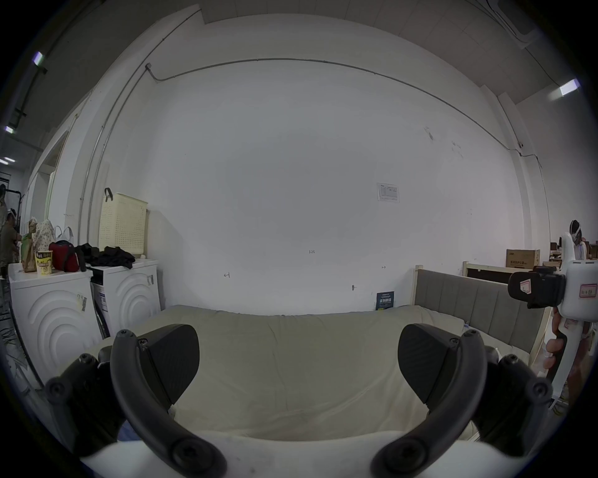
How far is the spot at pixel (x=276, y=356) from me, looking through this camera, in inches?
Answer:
27 in
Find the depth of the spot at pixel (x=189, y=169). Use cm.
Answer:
127 cm
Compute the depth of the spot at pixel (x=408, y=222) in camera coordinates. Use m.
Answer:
1.40 m
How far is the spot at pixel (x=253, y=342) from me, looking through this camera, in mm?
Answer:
798 mm
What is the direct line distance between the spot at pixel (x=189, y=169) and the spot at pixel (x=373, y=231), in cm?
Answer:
166 cm
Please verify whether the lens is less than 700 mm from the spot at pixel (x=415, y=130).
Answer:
no
